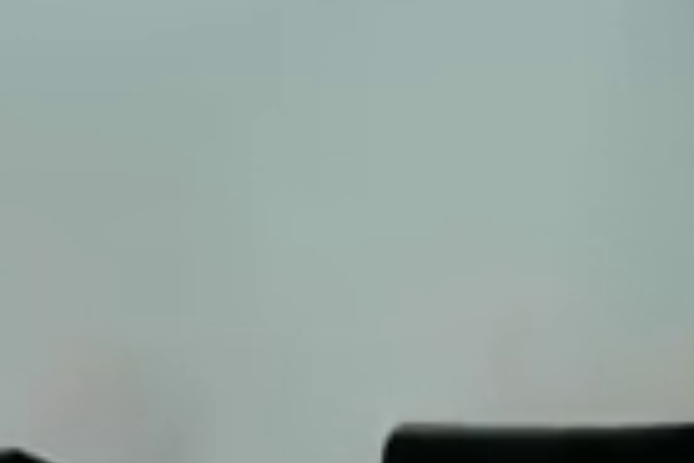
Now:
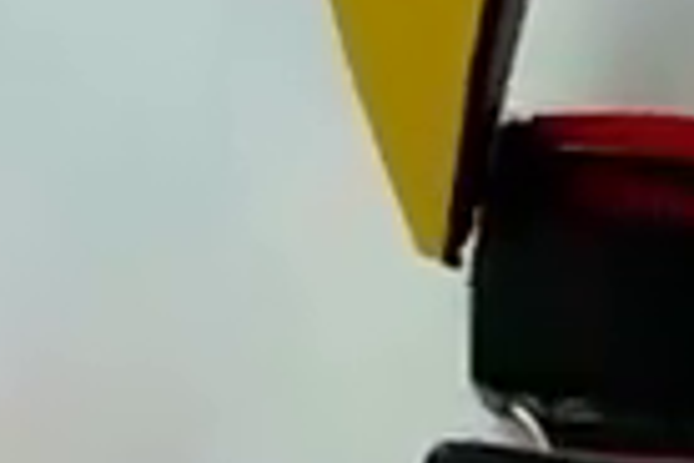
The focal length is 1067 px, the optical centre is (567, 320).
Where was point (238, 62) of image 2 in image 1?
[239, 56]
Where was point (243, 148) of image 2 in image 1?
[243, 136]
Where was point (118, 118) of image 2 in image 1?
[122, 112]
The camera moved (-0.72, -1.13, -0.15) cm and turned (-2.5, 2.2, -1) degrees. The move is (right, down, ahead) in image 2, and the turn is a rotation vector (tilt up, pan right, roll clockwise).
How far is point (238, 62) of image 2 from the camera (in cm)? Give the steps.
Match in image 1: (239, 56)
Lens distortion: too large to triangulate
Depth by eye: about 18.3 cm
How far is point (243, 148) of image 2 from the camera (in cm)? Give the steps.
Match in image 1: (243, 136)
Lens distortion: too large to triangulate
Depth by eye: about 17.5 cm
